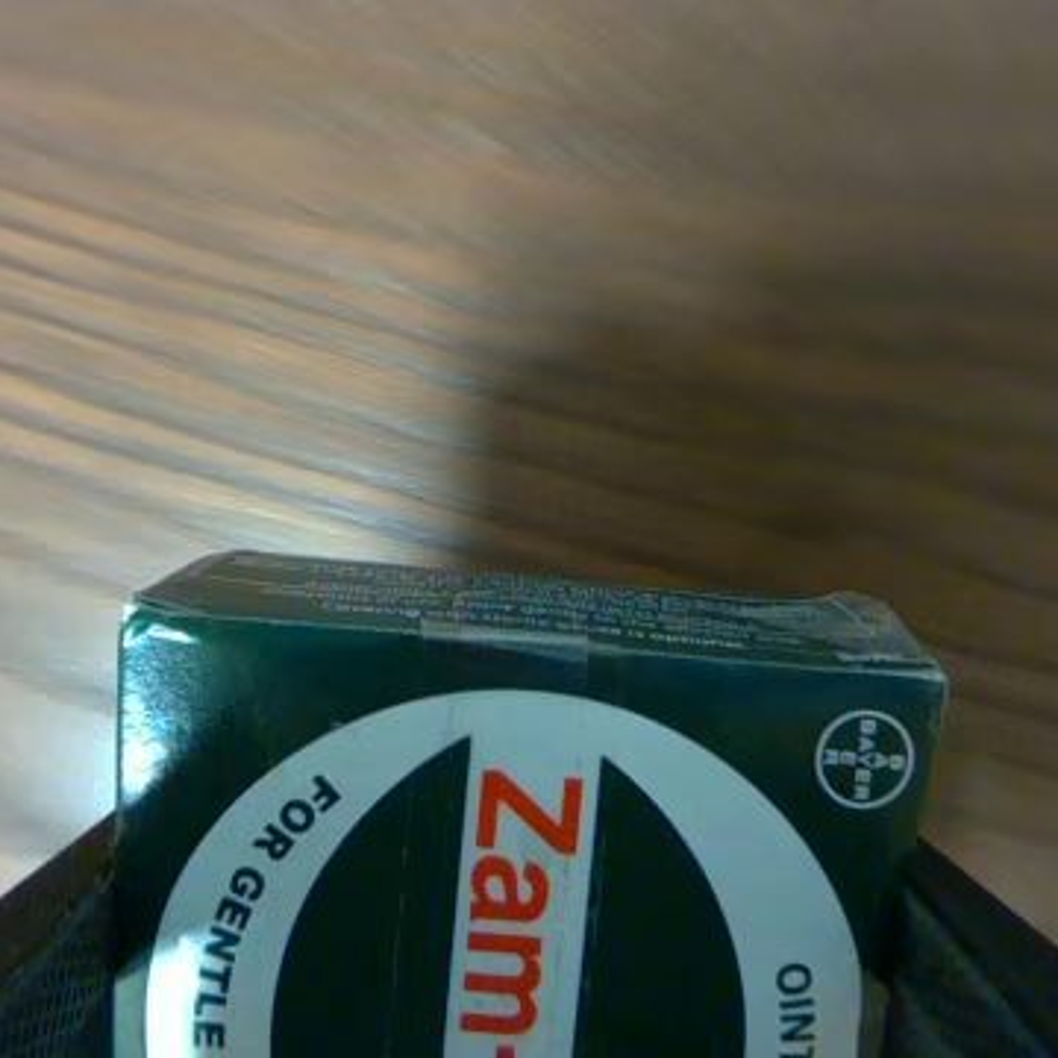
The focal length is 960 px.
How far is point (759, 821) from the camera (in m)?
0.072
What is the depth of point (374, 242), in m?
0.123
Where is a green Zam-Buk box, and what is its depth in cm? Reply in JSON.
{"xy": [521, 803], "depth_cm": 7.2}
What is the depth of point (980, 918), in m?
0.069
